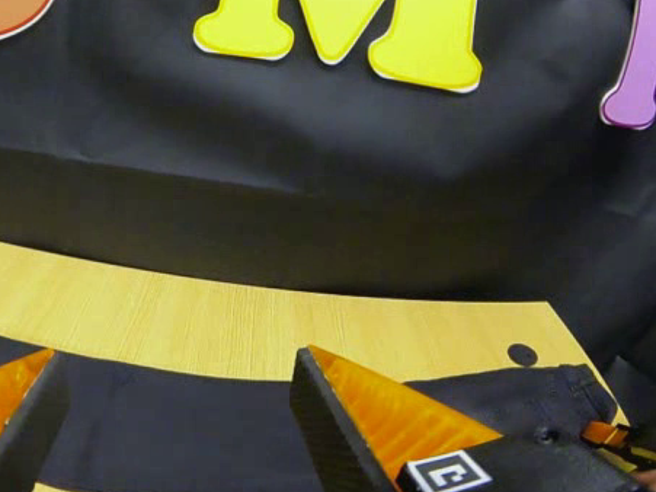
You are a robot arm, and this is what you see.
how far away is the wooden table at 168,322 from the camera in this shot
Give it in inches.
21.2 in
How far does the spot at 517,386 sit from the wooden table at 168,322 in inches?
18.2 in
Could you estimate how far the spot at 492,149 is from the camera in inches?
21.7 in
